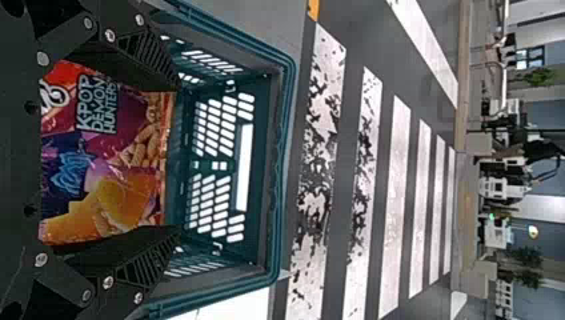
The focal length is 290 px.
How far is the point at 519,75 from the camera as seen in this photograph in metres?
11.055

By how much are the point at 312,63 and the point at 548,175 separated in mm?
10764

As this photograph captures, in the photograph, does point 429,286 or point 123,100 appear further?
point 429,286

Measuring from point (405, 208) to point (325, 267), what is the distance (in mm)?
1700

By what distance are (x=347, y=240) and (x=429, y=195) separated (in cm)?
242.4

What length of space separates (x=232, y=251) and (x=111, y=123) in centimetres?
16.6

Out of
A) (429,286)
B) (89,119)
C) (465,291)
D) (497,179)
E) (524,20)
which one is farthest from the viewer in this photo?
(524,20)

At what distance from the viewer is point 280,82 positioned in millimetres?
266

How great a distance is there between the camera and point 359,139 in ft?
7.813

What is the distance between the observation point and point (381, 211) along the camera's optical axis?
9.053 feet

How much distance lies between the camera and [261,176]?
0.884ft

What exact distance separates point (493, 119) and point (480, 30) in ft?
6.609

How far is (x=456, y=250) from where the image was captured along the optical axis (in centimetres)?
539.2

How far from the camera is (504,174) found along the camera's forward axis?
7329 millimetres

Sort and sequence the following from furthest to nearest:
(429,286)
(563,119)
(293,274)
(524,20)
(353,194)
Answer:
(524,20)
(563,119)
(429,286)
(353,194)
(293,274)

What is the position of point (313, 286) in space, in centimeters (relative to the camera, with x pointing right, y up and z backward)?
(20.6, -84.3, -190.4)

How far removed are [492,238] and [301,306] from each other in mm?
7453

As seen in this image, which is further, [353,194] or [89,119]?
[353,194]

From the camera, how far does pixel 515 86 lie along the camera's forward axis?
11392mm

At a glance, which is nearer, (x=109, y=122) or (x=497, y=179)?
(x=109, y=122)

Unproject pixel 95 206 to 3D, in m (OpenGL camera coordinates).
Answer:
(-0.163, -0.041, -0.249)

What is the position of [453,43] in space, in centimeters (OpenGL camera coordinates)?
(313.0, 211.3, -524.3)

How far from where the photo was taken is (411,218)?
11.367 feet
